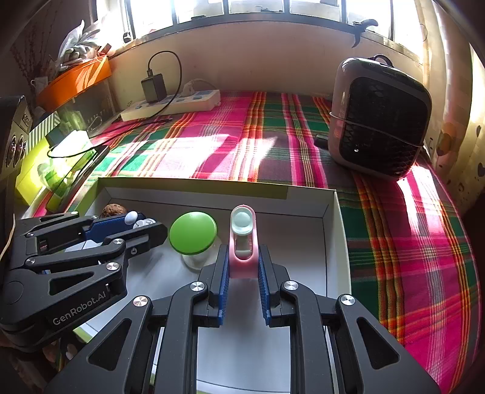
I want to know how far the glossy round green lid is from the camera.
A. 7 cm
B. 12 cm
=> B
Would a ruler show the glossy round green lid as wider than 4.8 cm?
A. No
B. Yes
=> A
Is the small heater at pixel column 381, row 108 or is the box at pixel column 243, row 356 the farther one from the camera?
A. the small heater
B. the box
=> A
